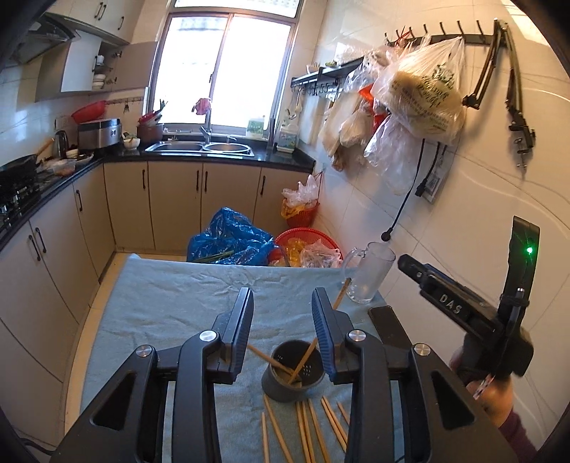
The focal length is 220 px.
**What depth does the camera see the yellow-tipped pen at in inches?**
not found

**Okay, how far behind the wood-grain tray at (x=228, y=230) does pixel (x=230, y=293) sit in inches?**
not in the image

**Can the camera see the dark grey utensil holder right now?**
yes

